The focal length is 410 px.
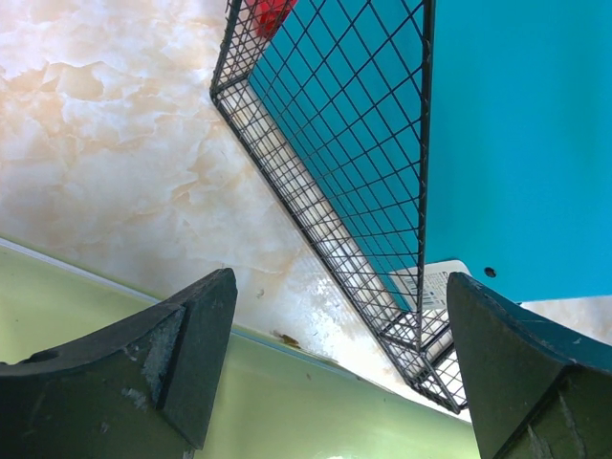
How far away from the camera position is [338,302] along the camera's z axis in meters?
0.35

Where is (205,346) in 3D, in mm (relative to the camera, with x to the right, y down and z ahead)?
(-28, 33, 120)

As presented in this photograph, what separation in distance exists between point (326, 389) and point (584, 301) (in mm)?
409

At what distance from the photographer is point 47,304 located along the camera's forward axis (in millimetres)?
144

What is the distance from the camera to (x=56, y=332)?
0.15 meters

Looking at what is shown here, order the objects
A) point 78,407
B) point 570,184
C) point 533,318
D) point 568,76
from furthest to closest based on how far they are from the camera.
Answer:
point 570,184
point 568,76
point 533,318
point 78,407

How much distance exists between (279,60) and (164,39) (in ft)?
0.35

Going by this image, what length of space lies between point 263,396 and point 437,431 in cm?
7.6

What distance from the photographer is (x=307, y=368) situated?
0.527ft

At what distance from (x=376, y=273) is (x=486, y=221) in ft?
0.45

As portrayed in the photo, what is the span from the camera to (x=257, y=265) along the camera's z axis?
331 mm

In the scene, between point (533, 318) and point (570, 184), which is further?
point (570, 184)

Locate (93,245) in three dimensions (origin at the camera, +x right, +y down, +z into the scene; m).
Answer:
(-0.148, 0.011, 0.299)

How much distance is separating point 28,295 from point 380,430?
0.438 ft

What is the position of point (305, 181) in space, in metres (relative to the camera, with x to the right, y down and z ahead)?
(0.000, -0.041, 0.350)

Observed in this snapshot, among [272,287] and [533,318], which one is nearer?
[533,318]

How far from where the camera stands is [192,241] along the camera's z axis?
1.045ft

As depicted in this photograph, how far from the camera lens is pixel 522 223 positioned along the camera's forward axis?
211 millimetres

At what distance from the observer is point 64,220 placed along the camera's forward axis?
11.62 inches

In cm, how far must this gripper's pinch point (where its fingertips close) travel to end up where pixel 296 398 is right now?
4.5

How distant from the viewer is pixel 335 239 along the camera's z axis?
1.155 feet

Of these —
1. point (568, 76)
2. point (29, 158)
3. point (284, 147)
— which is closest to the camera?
point (568, 76)

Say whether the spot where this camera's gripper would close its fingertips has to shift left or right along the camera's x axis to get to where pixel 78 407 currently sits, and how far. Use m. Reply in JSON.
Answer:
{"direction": "left", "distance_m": 0.046}

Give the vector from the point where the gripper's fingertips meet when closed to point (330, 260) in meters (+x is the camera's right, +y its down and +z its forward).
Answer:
(0.009, 0.007, 0.201)

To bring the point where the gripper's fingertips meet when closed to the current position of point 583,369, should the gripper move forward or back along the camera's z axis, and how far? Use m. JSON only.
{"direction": "back", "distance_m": 0.086}

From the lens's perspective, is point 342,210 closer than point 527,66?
No

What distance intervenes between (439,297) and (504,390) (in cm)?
20.7
